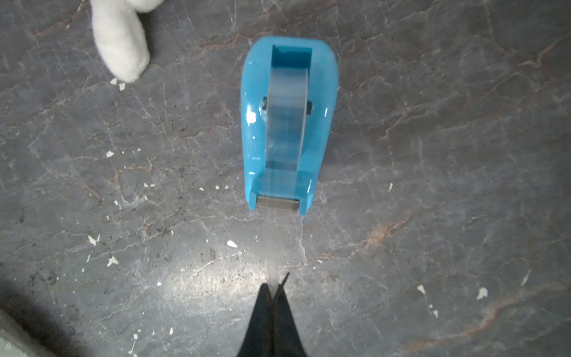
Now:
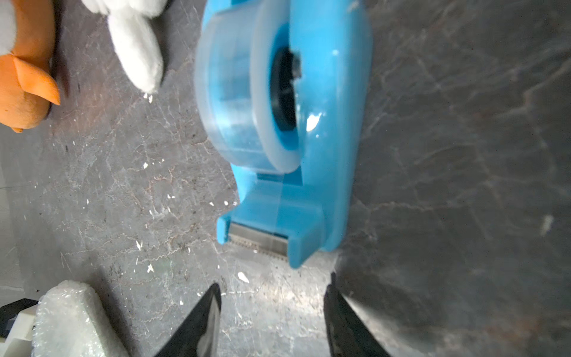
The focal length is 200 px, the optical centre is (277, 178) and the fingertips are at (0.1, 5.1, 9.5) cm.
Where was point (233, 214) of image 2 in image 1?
[259, 189]
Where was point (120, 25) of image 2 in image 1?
[112, 15]
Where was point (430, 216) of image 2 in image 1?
[351, 187]
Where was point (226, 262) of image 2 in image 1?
[215, 235]
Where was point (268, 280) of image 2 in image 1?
[254, 241]
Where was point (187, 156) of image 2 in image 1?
[174, 148]
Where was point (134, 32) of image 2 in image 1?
[127, 24]
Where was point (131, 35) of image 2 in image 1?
[124, 27]
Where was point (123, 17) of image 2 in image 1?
[118, 8]
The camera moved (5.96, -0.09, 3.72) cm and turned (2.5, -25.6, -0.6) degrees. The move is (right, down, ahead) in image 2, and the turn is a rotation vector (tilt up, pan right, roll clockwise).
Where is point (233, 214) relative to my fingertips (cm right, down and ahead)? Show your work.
In image 1: (259, 189)
Lens distortion: small
Corrected for the turn = (259, 189) rotated by (-2.5, 25.6, 0.6) degrees = (352, 199)
Shift in x = 352 - 233 = 119 px
Pixels from centre = 352 - 277 = 75 px
Depth = (focal length × move right - pixels from centre × move ahead) / shift = (200 × 5.96 - 75 × 3.72) / 119 = (1192 - 279) / 119 = 913 / 119 = 7.7 cm
Right of the camera = (x - centre x) × depth / focal length = (233 - 277) × 7.7 / 200 = -1.7 cm
Down from the camera = (y - centre y) × depth / focal length = (214 - 178) × 7.7 / 200 = 1.4 cm
From the fingertips = (right, down, depth) - fingertips = (-1.7, 1.4, 7.7) - (0.1, 5.1, 9.5) = (-1.8, -3.7, -1.8) cm
Between the fingers? no
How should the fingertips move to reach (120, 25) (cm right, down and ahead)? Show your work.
In image 1: (112, 15)
Lens distortion: small
Corrected for the turn = (112, 15) rotated by (-2.5, 25.6, 0.6) degrees = (231, 59)
Shift in x = 231 - 120 = 111 px
Pixels from centre = 231 - 277 = -46 px
Depth = (focal length × move right - pixels from centre × move ahead) / shift = (200 × 5.96 - (-46) × 3.72) / 111 = (1192 - (-171.12)) / 111 = 1363.12 / 111 = 12.3 cm
Right of the camera ≈ -9.6 cm
Down from the camera ≈ -8.8 cm
From the fingertips = (right, down, depth) - fingertips = (-9.6, -8.8, 12.3) - (0.1, 5.1, 9.5) = (-9.7, -13.9, 2.8) cm
Between the fingers? no
